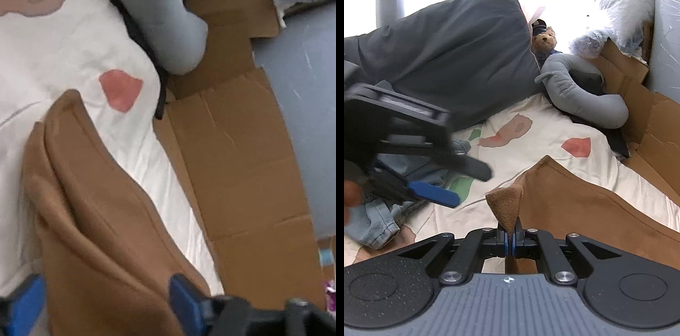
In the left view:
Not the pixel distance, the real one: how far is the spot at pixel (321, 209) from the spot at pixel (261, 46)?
13.6 inches.
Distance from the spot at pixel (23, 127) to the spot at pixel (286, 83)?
19.9 inches.
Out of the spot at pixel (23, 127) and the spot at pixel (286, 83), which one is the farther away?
The spot at pixel (286, 83).
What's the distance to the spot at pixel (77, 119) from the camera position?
13.8 inches.
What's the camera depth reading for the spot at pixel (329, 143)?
23.8 inches.
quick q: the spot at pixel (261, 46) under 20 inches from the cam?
No.
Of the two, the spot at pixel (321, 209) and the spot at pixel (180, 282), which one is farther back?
The spot at pixel (321, 209).
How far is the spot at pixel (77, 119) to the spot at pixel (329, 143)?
19.0 inches.
